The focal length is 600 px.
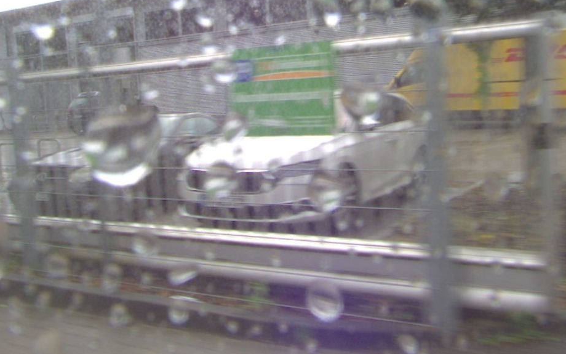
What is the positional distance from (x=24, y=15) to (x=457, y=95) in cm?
3603

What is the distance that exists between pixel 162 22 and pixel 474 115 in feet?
100

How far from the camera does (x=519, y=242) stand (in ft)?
16.1

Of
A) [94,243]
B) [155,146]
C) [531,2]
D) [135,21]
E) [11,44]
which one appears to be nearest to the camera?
[155,146]

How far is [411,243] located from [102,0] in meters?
3.12

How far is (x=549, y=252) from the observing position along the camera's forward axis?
4.48 m

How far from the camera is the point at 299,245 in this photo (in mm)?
5463

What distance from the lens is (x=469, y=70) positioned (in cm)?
318

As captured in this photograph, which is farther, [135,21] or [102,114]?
[135,21]

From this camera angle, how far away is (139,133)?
4.42 meters

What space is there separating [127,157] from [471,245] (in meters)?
2.70

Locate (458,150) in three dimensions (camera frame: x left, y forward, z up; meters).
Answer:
(-0.94, 3.26, 0.14)

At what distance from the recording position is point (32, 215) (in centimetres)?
478

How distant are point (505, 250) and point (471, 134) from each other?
1708mm

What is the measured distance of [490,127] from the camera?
3093 mm

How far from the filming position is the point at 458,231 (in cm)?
316

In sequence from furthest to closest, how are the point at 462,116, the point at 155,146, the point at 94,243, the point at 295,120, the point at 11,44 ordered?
the point at 11,44
the point at 94,243
the point at 155,146
the point at 295,120
the point at 462,116

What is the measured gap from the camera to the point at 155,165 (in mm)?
4401

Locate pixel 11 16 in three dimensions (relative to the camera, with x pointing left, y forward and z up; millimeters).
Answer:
(15948, 34884, 9057)

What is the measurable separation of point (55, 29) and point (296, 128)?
110ft

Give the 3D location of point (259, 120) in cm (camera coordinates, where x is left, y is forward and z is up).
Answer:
(14, 356, 32)

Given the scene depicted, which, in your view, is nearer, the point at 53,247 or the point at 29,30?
the point at 53,247

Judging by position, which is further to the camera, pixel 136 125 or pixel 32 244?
pixel 32 244
